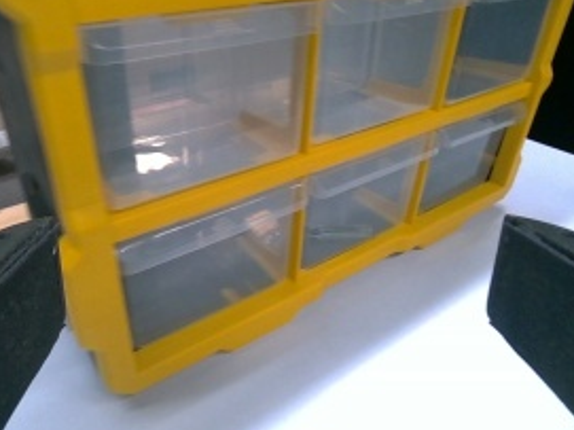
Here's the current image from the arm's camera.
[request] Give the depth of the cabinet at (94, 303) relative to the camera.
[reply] Approx. 20.2 centimeters
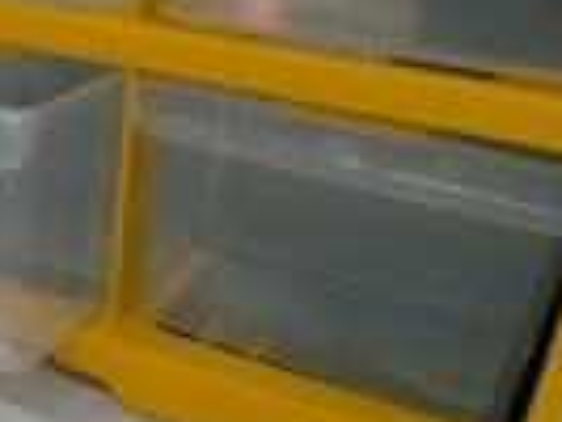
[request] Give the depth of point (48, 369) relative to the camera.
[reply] Approx. 29.8 centimeters
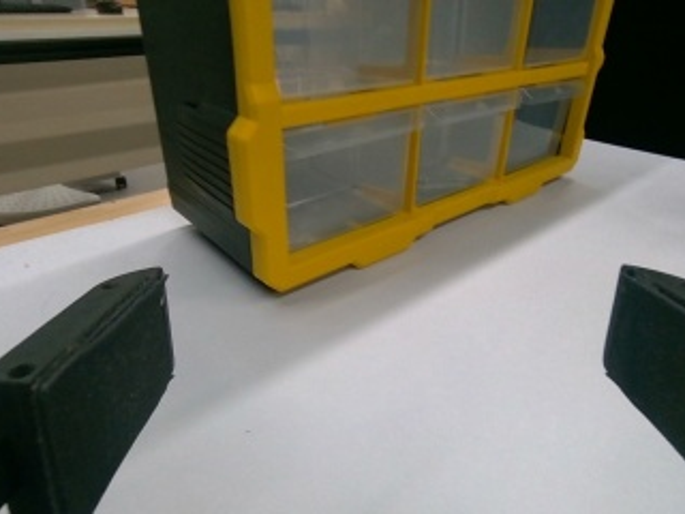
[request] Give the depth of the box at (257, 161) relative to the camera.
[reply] Approx. 24.4 centimeters
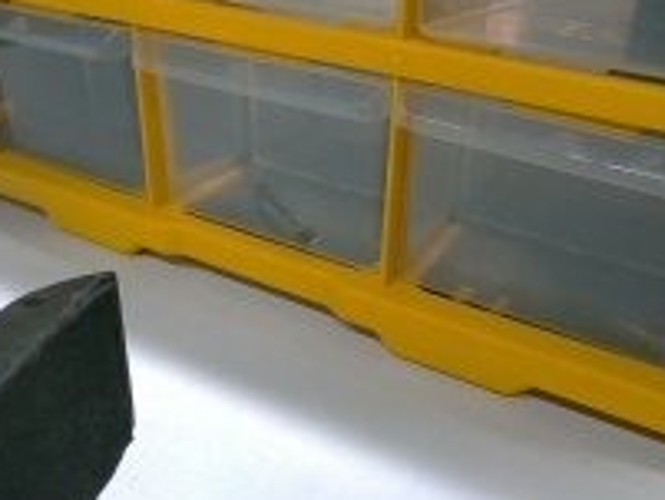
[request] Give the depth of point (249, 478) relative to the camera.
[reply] Approx. 22.7 centimeters
